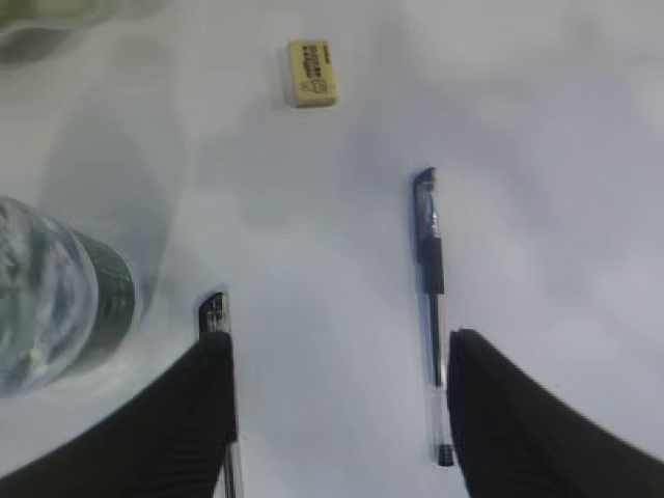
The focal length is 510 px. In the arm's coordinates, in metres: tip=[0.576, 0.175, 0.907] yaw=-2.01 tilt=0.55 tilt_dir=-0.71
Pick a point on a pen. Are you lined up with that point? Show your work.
Pen: pixel (427, 228)
Spot straight below the gripper: (293, 338)
Offset right in the image ≈ 0.070 m
Offset up in the image ≈ 0.058 m
Image right, in the arm's axes = (cos(yaw), sin(yaw)) = (cos(-2.01), sin(-2.01)) = (-0.425, -0.905)
Image up, in the arm's axes = (-sin(yaw), cos(yaw)) = (0.905, -0.425)
Move = offset right × image right + offset up × image up = 0.070 × (-0.425, -0.905) + 0.058 × (0.905, -0.425) = (0.023, -0.088) m
Goal = tip + move = (0.576, 0.175) + (0.023, -0.088) = (0.599, 0.087) m
Length of the move = √(0.023² + (-0.088)²) = 0.091 m
Lined up (within 0.02 m)? 0.091 ≥ 0.02, so no
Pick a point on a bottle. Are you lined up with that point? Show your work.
Bottle: pixel (67, 289)
Spot straight below the gripper: (293, 338)
Offset right in the image ≈ -0.072 m
Offset up in the image ≈ 0.018 m
Image right, in the arm's axes = (cos(yaw), sin(yaw)) = (cos(-2.01), sin(-2.01)) = (-0.425, -0.905)
Image up, in the arm's axes = (-sin(yaw), cos(yaw)) = (0.905, -0.425)
Move = offset right × image right + offset up × image up = -0.072 × (-0.425, -0.905) + 0.018 × (0.905, -0.425) = (0.047, 0.058) m
Goal = tip + move = (0.576, 0.175) + (0.047, 0.058) = (0.623, 0.233) m
Length of the move = √(0.047² + 0.058²) = 0.075 m
Lined up (within 0.02 m)? 0.075 ≥ 0.02, so no
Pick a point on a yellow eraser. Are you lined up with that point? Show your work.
Yellow eraser: pixel (314, 80)
Spot straight below the gripper: (293, 338)
Offset right in the image ≈ 0.008 m
Offset up in the image ≈ 0.134 m
Image right, in the arm's axes = (cos(yaw), sin(yaw)) = (cos(-2.01), sin(-2.01)) = (-0.425, -0.905)
Image up, in the arm's axes = (-sin(yaw), cos(yaw)) = (0.905, -0.425)
Move = offset right × image right + offset up × image up = 0.008 × (-0.425, -0.905) + 0.134 × (0.905, -0.425) = (0.118, -0.064) m
Goal = tip + move = (0.576, 0.175) + (0.118, -0.064) = (0.694, 0.111) m
Length of the move = √(0.118² + (-0.064)²) = 0.134 m
Lined up (within 0.02 m)? 0.134 ≥ 0.02, so no
